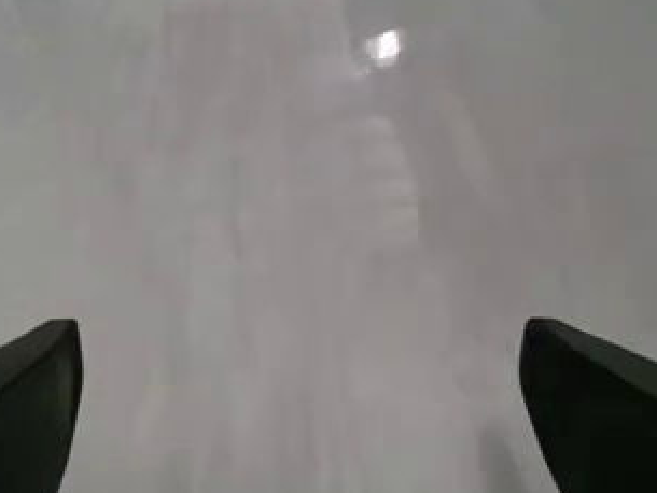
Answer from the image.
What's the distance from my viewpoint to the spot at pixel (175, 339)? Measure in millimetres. Roughly 144 millimetres.
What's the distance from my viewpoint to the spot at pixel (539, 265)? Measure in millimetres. Roughly 152 millimetres.
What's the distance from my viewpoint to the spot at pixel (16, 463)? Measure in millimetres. Roughly 76 millimetres.
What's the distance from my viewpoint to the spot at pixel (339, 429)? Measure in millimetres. Roughly 133 millimetres.
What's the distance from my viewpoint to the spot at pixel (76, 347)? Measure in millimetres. Roughly 100 millimetres.
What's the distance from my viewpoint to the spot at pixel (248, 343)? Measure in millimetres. Roughly 144 millimetres.
